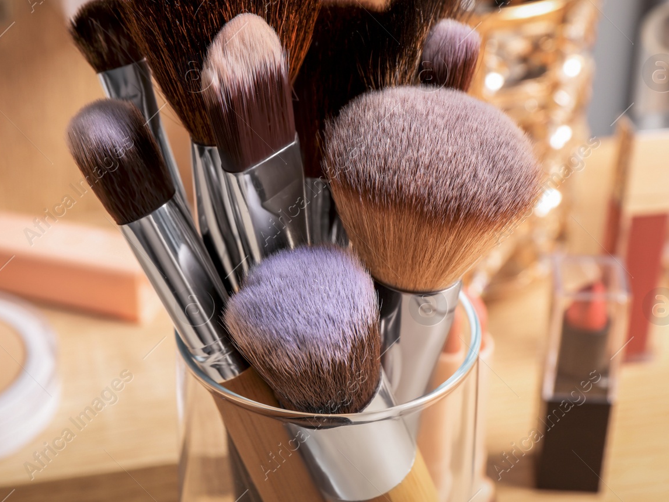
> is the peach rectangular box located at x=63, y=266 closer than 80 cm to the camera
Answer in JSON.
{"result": true}
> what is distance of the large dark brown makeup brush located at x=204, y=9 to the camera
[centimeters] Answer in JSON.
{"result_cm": 33}
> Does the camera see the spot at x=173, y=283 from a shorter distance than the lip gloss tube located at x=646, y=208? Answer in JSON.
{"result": true}
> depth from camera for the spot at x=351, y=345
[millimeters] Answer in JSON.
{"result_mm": 320}
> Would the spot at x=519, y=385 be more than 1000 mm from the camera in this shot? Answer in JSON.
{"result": false}
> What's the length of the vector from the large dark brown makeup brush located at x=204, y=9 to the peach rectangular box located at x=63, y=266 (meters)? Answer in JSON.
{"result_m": 0.19}
